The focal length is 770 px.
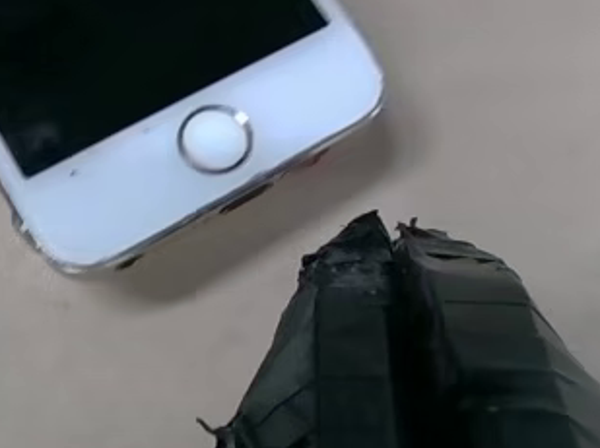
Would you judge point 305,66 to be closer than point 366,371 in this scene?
No

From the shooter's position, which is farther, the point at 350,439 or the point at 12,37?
the point at 12,37

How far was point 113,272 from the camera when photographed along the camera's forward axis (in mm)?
120

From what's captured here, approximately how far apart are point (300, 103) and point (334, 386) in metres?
0.06

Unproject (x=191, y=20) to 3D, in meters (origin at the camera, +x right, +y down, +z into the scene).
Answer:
(-0.017, -0.031, 0.116)

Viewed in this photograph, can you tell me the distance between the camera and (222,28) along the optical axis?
116 millimetres

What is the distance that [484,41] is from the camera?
0.14 meters

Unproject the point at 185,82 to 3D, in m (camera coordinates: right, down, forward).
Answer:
(-0.017, -0.021, 0.114)

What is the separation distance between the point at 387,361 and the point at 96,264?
0.05 m

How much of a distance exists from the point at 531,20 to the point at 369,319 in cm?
9.2

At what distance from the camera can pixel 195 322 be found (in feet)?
0.40

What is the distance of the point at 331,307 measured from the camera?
73 mm

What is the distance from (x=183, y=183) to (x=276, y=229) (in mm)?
23

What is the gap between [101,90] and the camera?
0.367 feet

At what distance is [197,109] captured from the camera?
0.368 ft

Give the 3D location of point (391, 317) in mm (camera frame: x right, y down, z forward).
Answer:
(9, 9, 75)

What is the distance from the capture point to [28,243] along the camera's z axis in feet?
0.36

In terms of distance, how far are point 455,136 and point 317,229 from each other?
1.19 inches

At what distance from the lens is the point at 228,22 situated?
11.7cm

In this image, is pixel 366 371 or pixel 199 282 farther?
pixel 199 282

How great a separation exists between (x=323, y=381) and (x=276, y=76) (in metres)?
0.06
